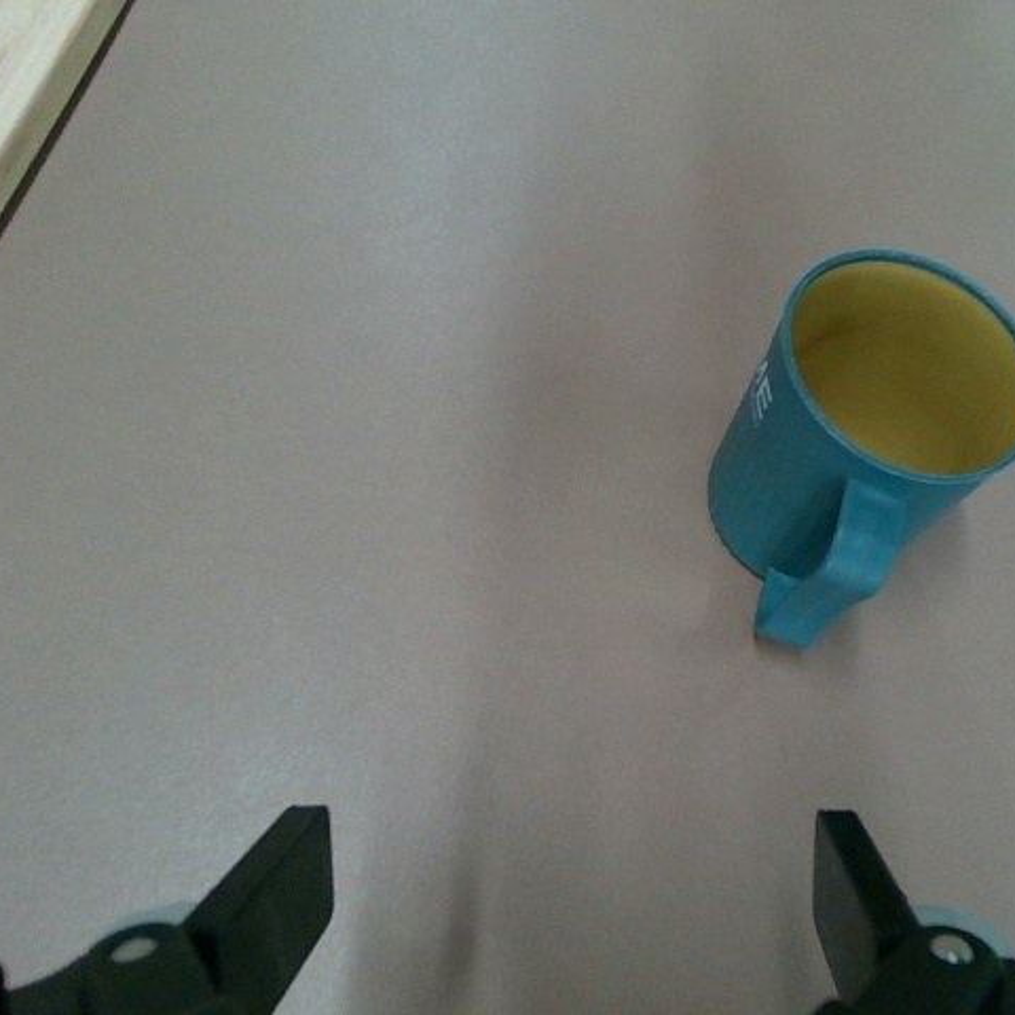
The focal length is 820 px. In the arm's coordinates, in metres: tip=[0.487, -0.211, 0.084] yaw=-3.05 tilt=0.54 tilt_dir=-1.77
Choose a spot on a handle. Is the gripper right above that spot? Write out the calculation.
Handle: pixel (798, 607)
Where the gripper would land: (547, 849)
Error right in the picture ≈ 0.072 m
Error up in the picture ≈ 0.066 m
Picture right, in the arm's axes = (cos(yaw), sin(yaw)) = (cos(-3.05), sin(-3.05)) = (-0.996, -0.091)
Picture up, in the arm's axes = (-sin(yaw), cos(yaw)) = (0.091, -0.996)
Move = error right × picture right + error up × picture up = 0.072 × (-0.996, -0.091) + 0.066 × (0.091, -0.996) = (-0.066, -0.072) m
New position = tip + move = (0.487, -0.211) + (-0.066, -0.072) = (0.421, -0.283) m
Length of the move = √((-0.066)² + (-0.072)²) = 0.098 m
Lined up (within 0.02 m)? 0.098 ≥ 0.02, so no
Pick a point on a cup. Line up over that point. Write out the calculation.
Cup: pixel (891, 396)
Where the gripper would land: (547, 849)
Error right in the picture ≈ 0.116 m
Error up in the picture ≈ 0.145 m
Picture right, in the arm's axes = (cos(yaw), sin(yaw)) = (cos(-3.05), sin(-3.05)) = (-0.996, -0.091)
Picture up, in the arm's axes = (-sin(yaw), cos(yaw)) = (0.091, -0.996)
Move = error right × picture right + error up × picture up = 0.116 × (-0.996, -0.091) + 0.145 × (0.091, -0.996) = (-0.102, -0.155) m
New position = tip + move = (0.487, -0.211) + (-0.102, -0.155) = (0.385, -0.366) m
Length of the move = √((-0.102)² + (-0.155)²) = 0.186 m
Lined up already (within 0.02 m)? 0.186 ≥ 0.02, so no
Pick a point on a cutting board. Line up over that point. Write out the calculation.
Cutting board: pixel (17, 53)
Where the gripper would land: (547, 849)
Error right in the picture ≈ -0.219 m
Error up in the picture ≈ 0.298 m
Picture right, in the arm's axes = (cos(yaw), sin(yaw)) = (cos(-3.05), sin(-3.05)) = (-0.996, -0.091)
Picture up, in the arm's axes = (-sin(yaw), cos(yaw)) = (0.091, -0.996)
Move = error right × picture right + error up × picture up = -0.219 × (-0.996, -0.091) + 0.298 × (0.091, -0.996) = (0.245, -0.277) m
New position = tip + move = (0.487, -0.211) + (0.245, -0.277) = (0.732, -0.488) m
Length of the move = √(0.245² + (-0.277)²) = 0.370 m
Lined up already (within 0.02 m)? 0.370 ≥ 0.02, so no
